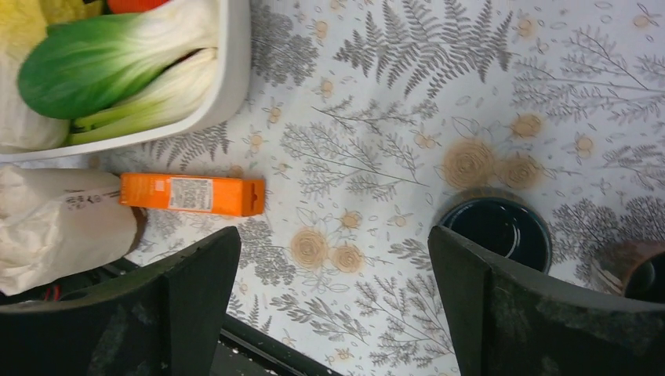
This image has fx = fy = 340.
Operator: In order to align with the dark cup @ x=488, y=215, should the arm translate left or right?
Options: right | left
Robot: right
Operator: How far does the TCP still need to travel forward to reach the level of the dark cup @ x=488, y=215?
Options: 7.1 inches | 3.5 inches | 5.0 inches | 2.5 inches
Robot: 3.5 inches
